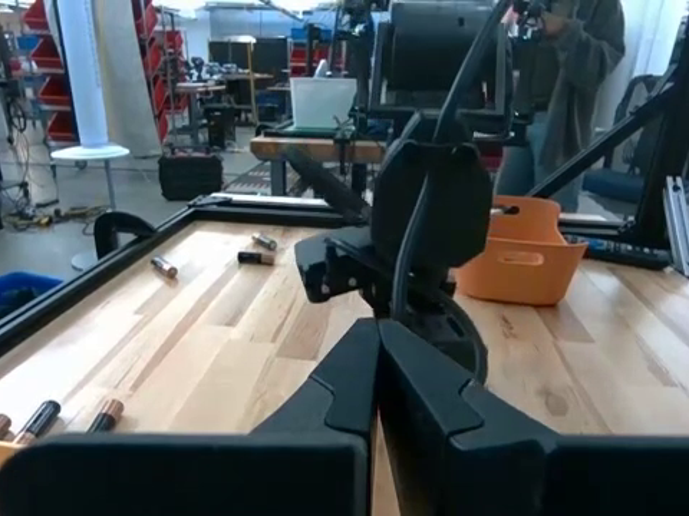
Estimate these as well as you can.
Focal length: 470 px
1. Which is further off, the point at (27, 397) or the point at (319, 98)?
the point at (319, 98)
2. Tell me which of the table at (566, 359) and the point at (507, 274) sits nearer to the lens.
the table at (566, 359)
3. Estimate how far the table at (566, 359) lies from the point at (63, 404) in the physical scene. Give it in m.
0.430 m
